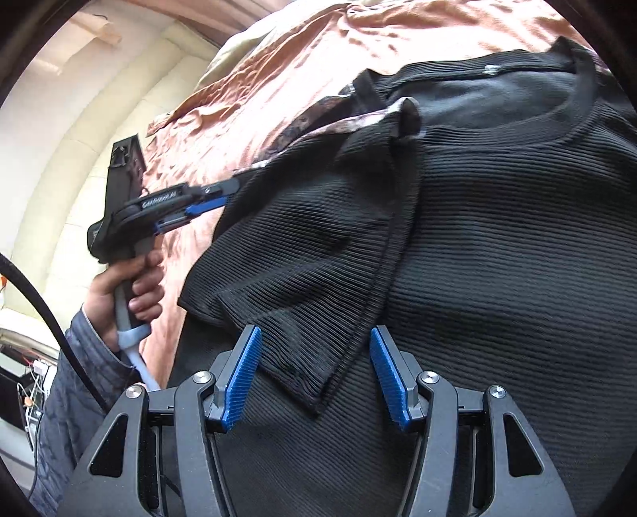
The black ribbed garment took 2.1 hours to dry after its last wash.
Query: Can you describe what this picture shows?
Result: A gripper with blue-tipped jaws is over a black ribbed garment lying on a pink cloth, while a person's hand on the left holds another black gripper device with a blue tip.
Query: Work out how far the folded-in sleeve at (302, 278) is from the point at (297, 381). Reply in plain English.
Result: That's roughly 5.7cm.
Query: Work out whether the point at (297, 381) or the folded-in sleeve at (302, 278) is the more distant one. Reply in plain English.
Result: My answer is the folded-in sleeve at (302, 278).
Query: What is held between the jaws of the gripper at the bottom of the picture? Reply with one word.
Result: Nothing
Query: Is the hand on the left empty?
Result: No, it is holding a black device by its handle.
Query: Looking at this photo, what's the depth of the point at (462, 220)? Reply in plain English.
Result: About 9.9cm from the camera.
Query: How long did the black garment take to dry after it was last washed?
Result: It took 2.1 hours to dry.
